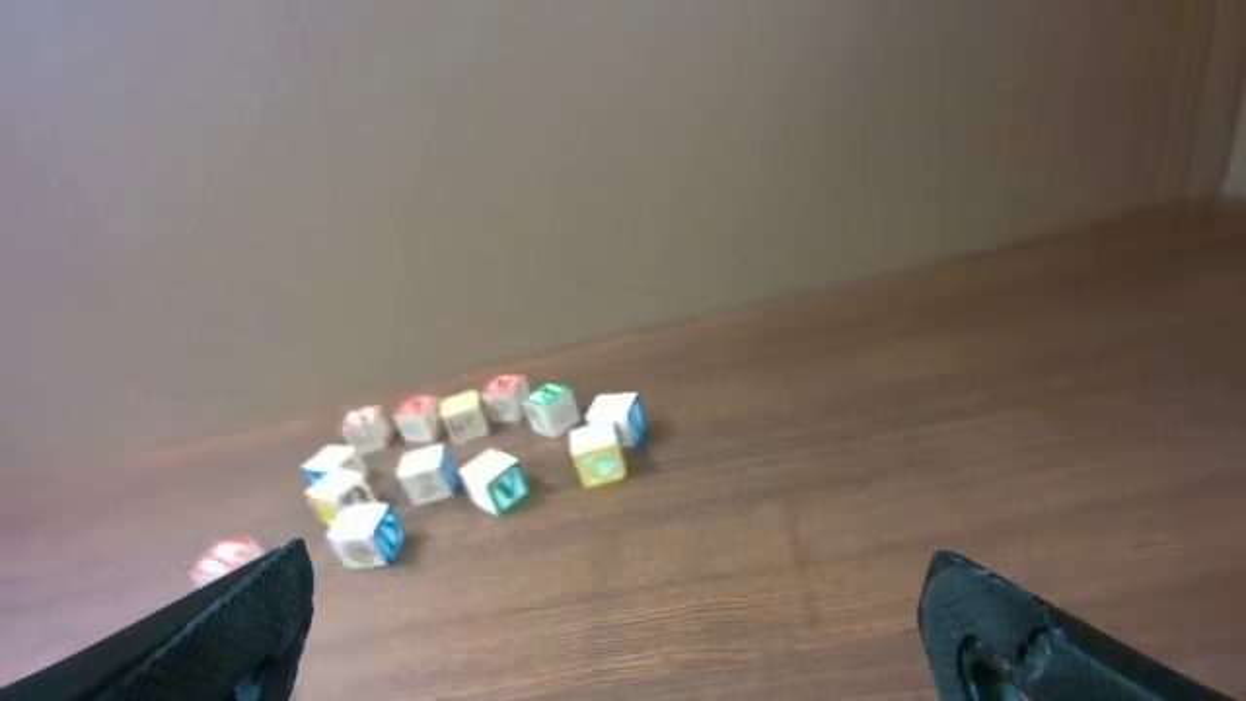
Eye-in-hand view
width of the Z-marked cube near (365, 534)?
Roughly 0.048 m.

